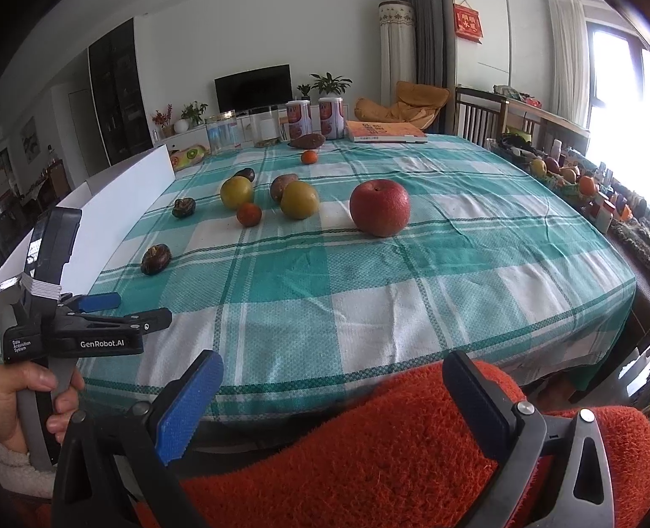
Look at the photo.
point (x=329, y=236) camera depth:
288 mm.
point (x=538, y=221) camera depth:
299 mm.
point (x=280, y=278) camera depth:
239 mm.
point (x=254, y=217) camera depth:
312 mm.
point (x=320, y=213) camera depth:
329 mm.
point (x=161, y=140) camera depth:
2442 mm.
